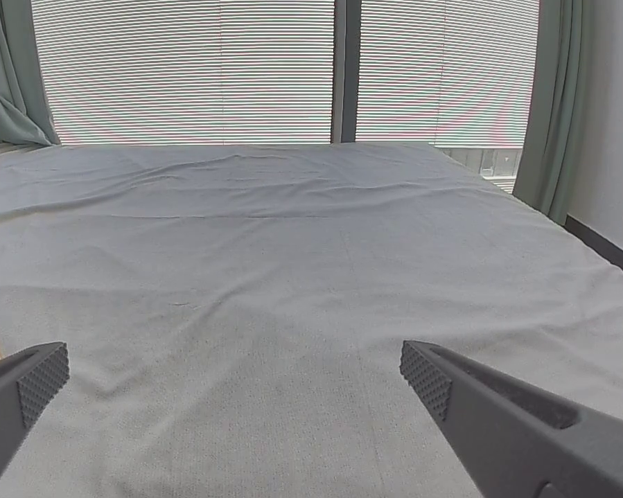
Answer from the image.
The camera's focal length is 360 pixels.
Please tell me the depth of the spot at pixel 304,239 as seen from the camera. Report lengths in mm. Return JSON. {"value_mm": 727}
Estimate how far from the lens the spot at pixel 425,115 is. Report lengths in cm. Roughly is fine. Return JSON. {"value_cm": 148}
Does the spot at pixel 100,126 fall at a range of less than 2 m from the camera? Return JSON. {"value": true}
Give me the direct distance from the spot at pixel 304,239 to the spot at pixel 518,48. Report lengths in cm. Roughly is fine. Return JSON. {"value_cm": 146}
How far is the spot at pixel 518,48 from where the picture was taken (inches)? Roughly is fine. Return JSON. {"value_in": 55}
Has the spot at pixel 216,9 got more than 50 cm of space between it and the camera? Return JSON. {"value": true}
